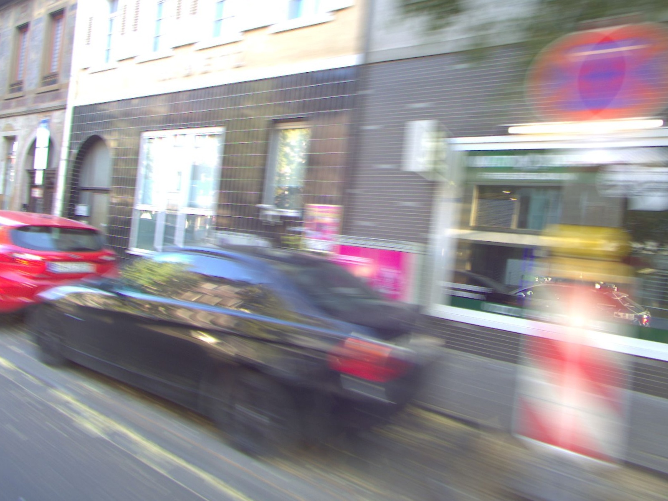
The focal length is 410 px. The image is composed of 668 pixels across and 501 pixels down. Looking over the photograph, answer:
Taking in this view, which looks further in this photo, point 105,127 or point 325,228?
point 105,127

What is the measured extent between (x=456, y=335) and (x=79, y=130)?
12.3 m

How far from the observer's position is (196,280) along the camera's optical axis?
3633 millimetres

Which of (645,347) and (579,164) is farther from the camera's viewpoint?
(645,347)

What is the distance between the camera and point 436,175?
6.38m

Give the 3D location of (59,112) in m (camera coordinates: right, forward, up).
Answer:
(-8.55, 13.34, 4.14)

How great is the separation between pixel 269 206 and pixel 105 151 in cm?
661

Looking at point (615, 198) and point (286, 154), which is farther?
point (286, 154)

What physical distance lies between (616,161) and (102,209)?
12.9 metres

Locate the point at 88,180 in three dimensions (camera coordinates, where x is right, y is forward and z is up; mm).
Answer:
(-7364, 12765, 2014)

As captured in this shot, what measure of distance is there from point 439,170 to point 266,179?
3768mm

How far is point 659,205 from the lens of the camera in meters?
4.89

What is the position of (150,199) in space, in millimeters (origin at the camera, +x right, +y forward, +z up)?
(-4627, 10641, 1225)

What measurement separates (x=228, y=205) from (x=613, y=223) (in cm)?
867

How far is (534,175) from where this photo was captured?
18.8ft

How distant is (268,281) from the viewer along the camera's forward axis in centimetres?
310

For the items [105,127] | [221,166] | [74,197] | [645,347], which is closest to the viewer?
[645,347]

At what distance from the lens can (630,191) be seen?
5.09 m

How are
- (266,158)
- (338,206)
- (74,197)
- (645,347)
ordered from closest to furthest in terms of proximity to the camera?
(645,347) → (338,206) → (266,158) → (74,197)

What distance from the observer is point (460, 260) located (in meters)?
6.29

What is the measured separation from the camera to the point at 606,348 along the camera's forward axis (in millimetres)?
2256

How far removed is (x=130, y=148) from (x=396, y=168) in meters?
7.66

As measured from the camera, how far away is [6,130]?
50.4ft
